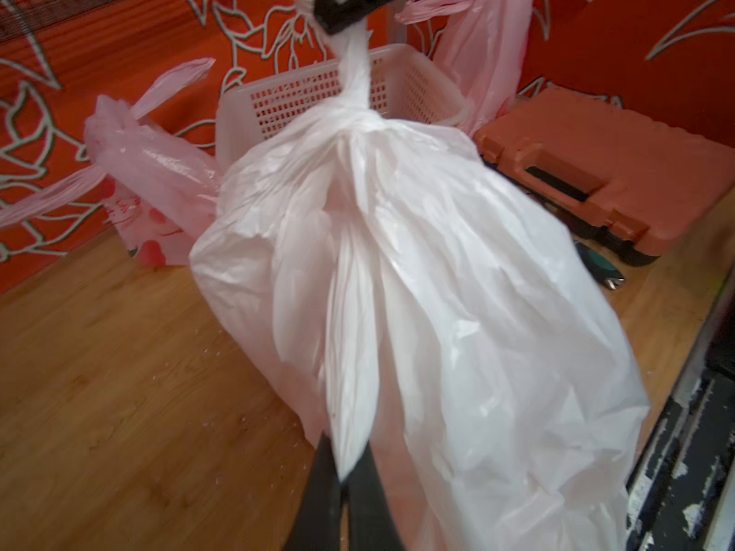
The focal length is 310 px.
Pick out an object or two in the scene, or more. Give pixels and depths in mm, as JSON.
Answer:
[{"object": "knot", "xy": [357, 126], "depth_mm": 116}]

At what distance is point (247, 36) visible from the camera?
21.36 inches

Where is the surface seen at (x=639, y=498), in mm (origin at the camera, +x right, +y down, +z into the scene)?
(221, 171, 276)

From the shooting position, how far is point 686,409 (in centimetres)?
30.9

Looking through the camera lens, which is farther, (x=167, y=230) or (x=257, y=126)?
(x=257, y=126)

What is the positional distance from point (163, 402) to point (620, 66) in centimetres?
84.4

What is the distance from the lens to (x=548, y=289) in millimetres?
105

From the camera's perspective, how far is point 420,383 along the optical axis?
91mm

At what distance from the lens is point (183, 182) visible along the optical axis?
33.5 cm

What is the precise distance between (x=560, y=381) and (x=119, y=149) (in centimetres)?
42.0

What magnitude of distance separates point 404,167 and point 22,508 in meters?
0.47

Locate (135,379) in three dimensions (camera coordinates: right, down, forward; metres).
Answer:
(-0.278, 0.116, 0.352)

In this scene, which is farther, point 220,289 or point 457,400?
point 220,289

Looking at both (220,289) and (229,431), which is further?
(229,431)

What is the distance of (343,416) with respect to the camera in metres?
0.08

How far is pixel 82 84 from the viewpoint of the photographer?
39.7cm

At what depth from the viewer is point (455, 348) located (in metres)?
0.09

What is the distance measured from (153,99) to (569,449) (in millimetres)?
494
